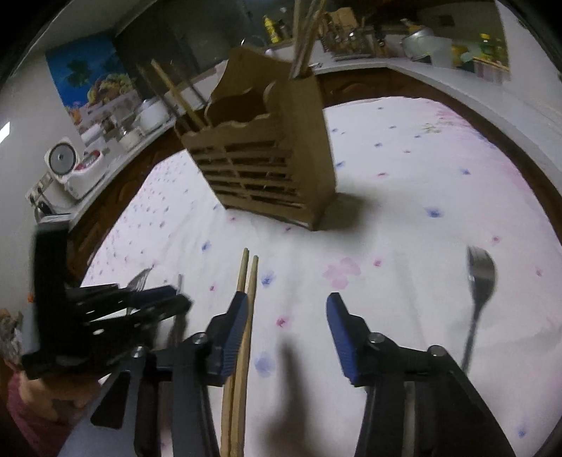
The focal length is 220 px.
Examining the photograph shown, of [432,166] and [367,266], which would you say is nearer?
[367,266]

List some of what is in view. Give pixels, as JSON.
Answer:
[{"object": "chopsticks", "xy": [245, 347]}, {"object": "rice cooker", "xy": [70, 168]}]

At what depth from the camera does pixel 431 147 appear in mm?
240

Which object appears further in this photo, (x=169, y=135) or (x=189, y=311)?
(x=169, y=135)

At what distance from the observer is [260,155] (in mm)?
172

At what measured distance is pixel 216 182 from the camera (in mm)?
254

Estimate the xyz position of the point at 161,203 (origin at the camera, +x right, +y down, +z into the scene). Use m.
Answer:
(-0.234, -0.051, 0.380)

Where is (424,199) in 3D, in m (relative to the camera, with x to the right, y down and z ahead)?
(0.147, -0.032, 0.186)

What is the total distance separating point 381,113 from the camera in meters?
0.346

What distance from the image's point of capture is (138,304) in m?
0.165

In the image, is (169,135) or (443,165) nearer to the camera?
(443,165)

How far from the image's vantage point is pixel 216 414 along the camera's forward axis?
11.1cm

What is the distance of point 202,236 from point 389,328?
0.229 m

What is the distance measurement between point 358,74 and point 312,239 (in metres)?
1.103

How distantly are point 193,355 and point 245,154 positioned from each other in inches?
6.30

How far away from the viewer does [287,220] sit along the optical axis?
22.9cm

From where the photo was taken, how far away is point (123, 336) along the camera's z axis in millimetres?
111

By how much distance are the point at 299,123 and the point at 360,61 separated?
1.217 m
